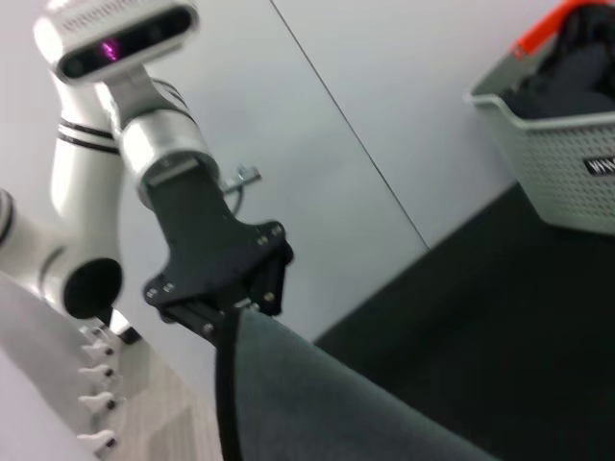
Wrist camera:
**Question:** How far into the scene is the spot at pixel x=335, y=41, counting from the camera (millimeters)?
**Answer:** Roughly 790 millimeters from the viewpoint.

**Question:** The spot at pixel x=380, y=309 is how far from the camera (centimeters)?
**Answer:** Its depth is about 84.4 centimeters.

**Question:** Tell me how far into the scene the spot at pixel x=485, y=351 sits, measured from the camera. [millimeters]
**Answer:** I'd say 656 millimeters.

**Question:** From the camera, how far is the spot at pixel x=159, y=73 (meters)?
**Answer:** Depth: 0.735 meters.

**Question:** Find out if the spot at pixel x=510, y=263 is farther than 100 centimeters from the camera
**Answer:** no

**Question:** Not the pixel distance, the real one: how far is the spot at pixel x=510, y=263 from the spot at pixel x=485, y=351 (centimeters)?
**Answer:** Somewhere around 14.8 centimeters.

